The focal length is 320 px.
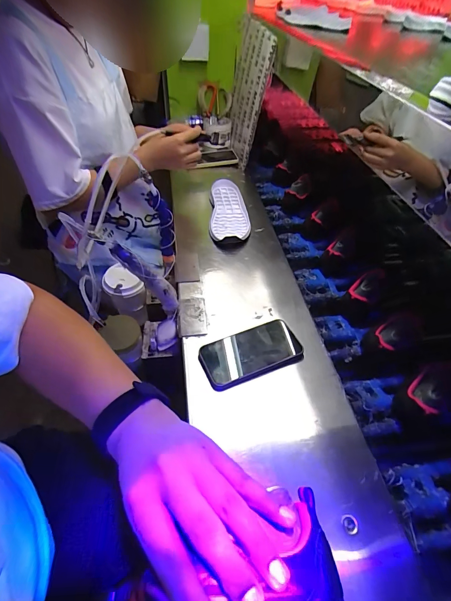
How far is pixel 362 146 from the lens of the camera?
2.643 feet

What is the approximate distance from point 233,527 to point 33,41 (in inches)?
28.54

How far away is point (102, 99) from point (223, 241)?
0.389 metres

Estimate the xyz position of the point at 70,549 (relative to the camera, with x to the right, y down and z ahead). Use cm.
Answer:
(-20.4, 32.7, 41.6)

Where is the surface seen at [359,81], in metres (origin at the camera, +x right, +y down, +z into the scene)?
(0.517, -0.843, 1.220)

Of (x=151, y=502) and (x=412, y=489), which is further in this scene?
(x=412, y=489)

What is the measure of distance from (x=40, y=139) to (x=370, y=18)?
1.250 metres

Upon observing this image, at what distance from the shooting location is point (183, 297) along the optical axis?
613 millimetres

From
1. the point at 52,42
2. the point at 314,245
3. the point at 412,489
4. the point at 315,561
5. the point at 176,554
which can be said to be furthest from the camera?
the point at 314,245

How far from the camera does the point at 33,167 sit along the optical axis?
600 mm

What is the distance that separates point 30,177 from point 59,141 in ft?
0.295

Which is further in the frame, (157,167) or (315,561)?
(157,167)

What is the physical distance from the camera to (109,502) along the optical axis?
1.443 ft

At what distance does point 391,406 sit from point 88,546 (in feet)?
1.590

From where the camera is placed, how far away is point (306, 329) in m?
0.569

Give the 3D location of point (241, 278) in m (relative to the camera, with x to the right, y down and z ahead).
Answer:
(0.033, -0.045, 0.655)

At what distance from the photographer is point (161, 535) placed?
191mm

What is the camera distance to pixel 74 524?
43.1cm

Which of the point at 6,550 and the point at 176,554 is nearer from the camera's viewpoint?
the point at 176,554

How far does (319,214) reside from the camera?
778 mm

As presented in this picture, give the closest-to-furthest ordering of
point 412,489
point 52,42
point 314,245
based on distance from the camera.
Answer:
point 412,489 → point 52,42 → point 314,245

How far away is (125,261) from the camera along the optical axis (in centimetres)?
50.3

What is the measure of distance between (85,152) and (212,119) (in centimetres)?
62.7
